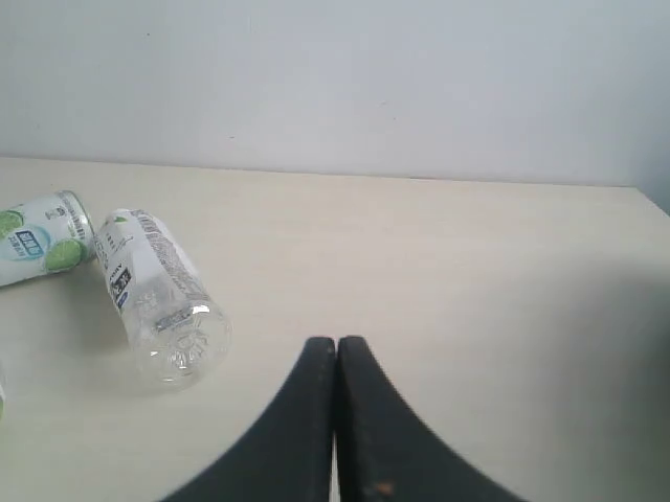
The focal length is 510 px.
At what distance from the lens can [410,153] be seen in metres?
0.682

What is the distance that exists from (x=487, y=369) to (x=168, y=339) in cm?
24.1

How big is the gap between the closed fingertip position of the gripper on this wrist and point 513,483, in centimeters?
26.3

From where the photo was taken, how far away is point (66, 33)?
616 millimetres

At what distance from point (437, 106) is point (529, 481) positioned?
0.444 meters

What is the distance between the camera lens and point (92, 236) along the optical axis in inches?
18.64

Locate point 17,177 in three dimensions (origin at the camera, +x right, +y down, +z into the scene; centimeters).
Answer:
(-39.3, -6.8, 64.7)

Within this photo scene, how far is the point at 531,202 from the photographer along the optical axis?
0.661 meters

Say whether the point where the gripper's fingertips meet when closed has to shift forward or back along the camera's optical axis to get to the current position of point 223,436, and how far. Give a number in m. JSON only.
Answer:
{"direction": "forward", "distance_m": 0.219}

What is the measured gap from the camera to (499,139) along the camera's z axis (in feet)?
2.177

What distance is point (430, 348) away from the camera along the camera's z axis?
42.1 cm

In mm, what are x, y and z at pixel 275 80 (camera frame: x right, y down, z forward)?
(-71, -186, 633)

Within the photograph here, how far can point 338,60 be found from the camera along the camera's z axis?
61.3 cm

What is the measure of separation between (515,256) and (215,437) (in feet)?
1.175

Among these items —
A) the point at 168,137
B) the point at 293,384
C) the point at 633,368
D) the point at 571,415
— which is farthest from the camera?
the point at 168,137

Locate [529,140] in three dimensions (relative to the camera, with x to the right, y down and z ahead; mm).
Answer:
(250, -116, 663)

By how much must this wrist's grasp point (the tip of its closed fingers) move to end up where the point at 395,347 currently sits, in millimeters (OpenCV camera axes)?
(51, 63, 300)

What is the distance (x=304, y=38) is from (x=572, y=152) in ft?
1.210

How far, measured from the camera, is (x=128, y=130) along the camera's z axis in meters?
0.684

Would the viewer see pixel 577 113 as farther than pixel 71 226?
Yes

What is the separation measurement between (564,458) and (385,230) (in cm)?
30.0

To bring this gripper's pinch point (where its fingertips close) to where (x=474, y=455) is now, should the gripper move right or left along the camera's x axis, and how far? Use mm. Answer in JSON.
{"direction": "right", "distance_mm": 92}

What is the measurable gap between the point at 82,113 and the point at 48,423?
0.455m

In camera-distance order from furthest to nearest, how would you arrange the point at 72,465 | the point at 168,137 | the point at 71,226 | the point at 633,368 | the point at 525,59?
1. the point at 168,137
2. the point at 525,59
3. the point at 71,226
4. the point at 633,368
5. the point at 72,465

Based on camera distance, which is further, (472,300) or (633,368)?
(472,300)

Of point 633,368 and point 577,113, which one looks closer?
point 633,368

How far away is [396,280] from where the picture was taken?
50.1 centimetres
